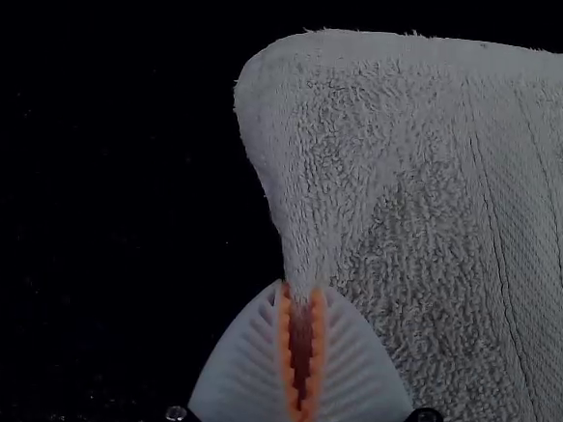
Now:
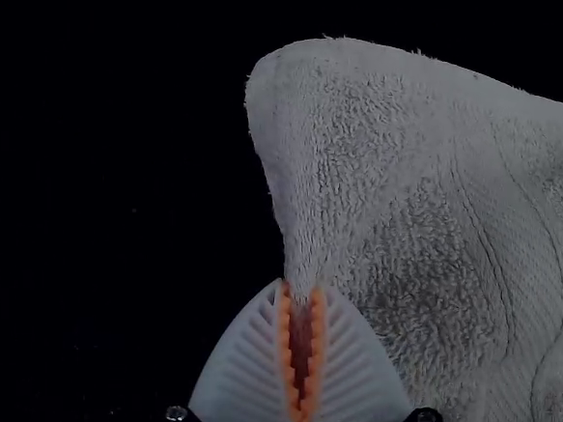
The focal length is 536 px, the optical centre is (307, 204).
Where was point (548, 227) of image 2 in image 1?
out of view
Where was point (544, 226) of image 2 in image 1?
out of view
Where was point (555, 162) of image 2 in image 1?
out of view
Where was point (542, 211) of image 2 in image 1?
out of view
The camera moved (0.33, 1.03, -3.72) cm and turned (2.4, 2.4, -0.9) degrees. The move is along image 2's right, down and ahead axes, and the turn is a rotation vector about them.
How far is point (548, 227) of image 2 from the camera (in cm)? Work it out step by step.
Match in image 1: out of view, so can't triangulate
Depth by eye ≈ 14.8 cm
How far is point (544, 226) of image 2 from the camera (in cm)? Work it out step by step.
Match in image 1: out of view, so can't triangulate
Depth by eye ≈ 14.8 cm
